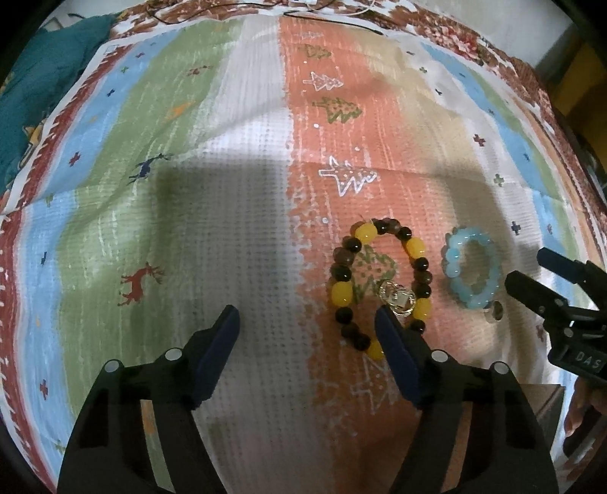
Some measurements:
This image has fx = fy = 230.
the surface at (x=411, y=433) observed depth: 106 millimetres.
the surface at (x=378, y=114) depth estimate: 184 millimetres.
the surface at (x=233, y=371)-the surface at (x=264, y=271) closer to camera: The surface at (x=233, y=371).
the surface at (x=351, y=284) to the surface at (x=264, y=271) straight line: 51 millimetres.
